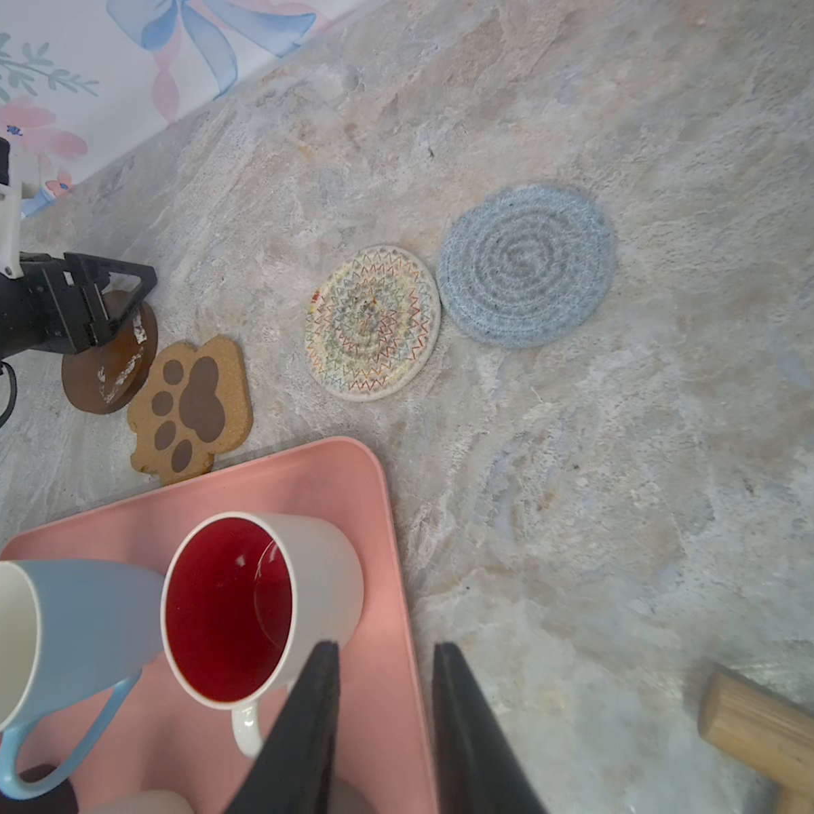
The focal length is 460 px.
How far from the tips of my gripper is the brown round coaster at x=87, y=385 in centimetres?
43.9
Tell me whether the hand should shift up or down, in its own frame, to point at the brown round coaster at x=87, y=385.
down
